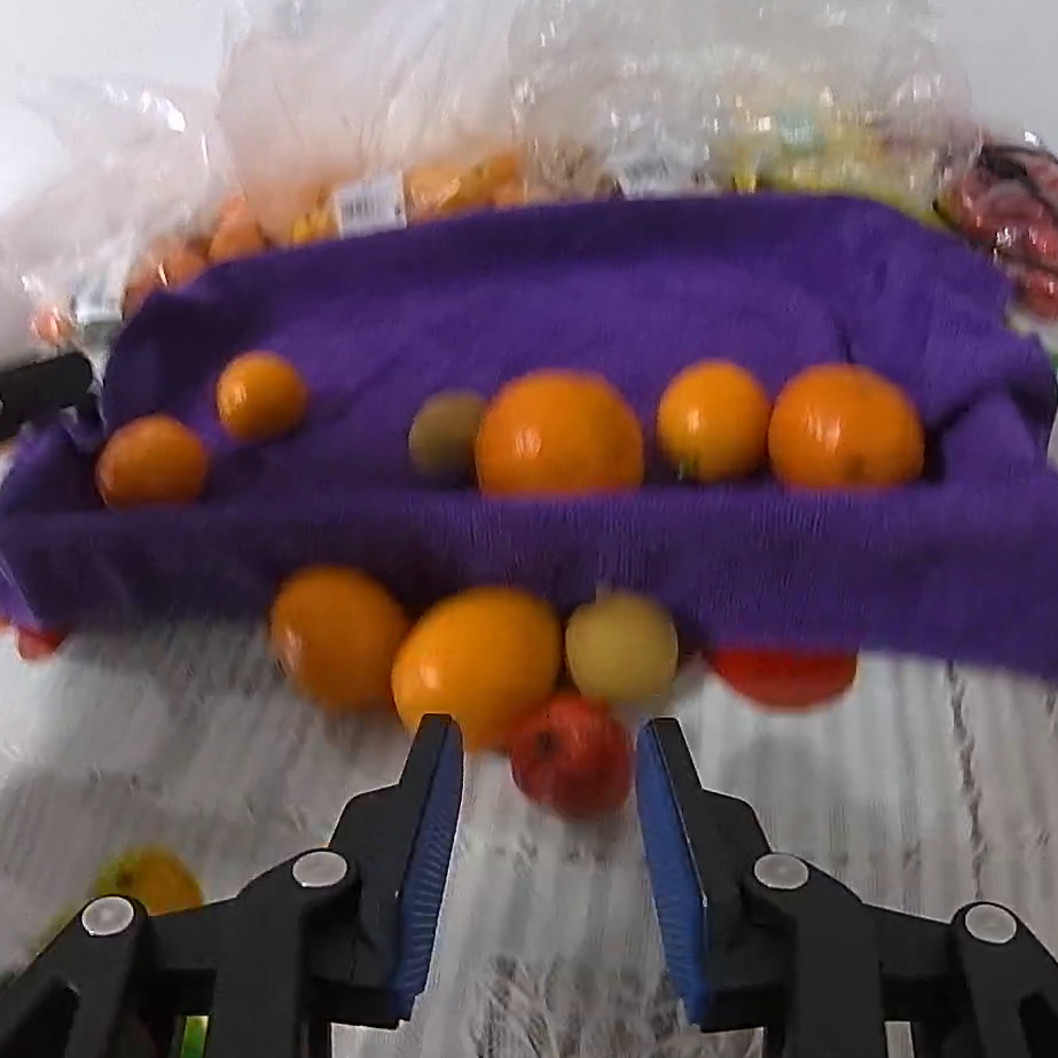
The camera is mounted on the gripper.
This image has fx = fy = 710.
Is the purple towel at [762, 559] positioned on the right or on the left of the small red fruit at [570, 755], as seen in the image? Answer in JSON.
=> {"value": "right"}
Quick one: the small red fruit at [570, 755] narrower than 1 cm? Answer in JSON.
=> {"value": false}
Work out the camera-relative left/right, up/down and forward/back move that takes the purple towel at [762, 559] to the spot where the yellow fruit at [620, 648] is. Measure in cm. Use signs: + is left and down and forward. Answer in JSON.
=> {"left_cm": 3.0, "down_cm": 1.8, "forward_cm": 0.1}
